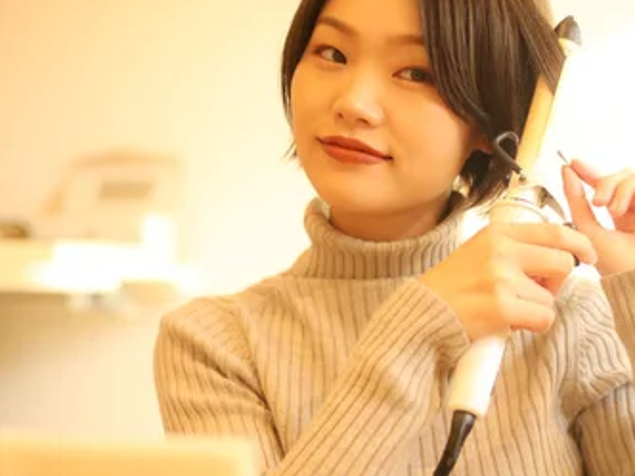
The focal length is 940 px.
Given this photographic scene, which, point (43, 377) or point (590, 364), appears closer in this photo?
point (590, 364)

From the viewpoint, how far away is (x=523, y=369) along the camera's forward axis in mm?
738

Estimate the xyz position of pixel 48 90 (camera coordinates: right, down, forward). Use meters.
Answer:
(-0.57, -0.31, 2.08)

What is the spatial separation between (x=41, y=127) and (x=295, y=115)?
56.6 inches

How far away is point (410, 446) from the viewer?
62 centimetres

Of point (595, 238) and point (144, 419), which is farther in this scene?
point (144, 419)

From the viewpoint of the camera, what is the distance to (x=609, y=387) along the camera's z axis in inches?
28.6

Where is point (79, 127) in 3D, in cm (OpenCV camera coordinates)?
(-50, -23, 206)

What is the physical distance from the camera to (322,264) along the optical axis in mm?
818

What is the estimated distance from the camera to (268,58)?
6.39 ft

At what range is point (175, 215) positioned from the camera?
196 centimetres

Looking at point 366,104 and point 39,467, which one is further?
point 366,104

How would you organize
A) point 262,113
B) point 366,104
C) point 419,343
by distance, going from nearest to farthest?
1. point 419,343
2. point 366,104
3. point 262,113

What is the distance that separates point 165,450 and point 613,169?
61.9 inches

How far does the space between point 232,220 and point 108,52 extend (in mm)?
455

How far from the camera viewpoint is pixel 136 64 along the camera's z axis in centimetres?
202

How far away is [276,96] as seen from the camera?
194 cm

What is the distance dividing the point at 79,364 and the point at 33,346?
0.37 feet

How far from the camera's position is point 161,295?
1891mm

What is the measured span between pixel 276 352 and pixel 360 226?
0.14 m

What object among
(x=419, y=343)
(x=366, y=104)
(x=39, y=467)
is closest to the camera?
(x=39, y=467)

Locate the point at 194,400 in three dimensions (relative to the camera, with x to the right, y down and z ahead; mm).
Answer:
(-93, 123, 714)

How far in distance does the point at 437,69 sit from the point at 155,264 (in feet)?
3.86
